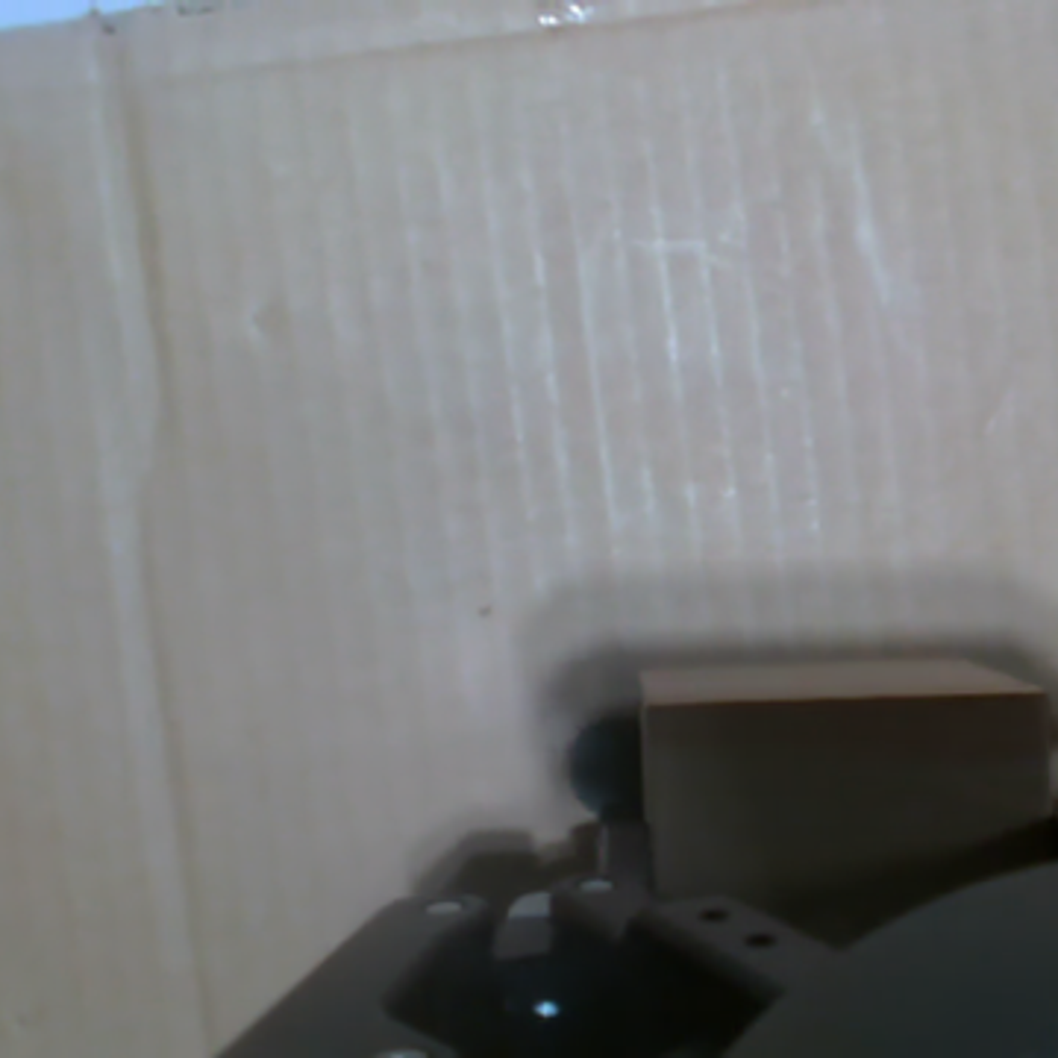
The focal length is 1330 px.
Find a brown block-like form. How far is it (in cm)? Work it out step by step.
Location: (841, 777)
Opposite edges: (645, 795), (1047, 779)
Apparent span = √((1047 - 645)² + (795 - 779)²) = 402 px
Actual span ≈ 5.3 cm
Depth = focal length × actual span / apparent span = 1330 × 5.3 / 402 = 17.5 cm
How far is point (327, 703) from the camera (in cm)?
25.7
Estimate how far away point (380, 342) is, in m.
0.256
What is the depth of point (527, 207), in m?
0.256
